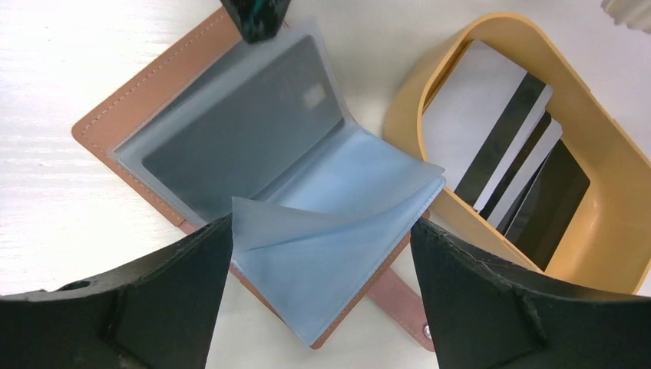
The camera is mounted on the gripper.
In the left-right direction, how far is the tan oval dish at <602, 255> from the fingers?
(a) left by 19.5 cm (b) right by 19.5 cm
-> (b)
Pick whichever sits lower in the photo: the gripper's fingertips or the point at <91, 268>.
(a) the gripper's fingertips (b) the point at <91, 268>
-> (b)
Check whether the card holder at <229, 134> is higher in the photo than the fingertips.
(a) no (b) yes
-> (b)
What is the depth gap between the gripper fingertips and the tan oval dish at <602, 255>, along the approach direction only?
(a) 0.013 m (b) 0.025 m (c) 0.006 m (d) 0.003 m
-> (b)
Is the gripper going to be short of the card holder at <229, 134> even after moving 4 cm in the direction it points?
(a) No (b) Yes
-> (a)
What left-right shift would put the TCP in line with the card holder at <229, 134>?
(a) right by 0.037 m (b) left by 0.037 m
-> (b)
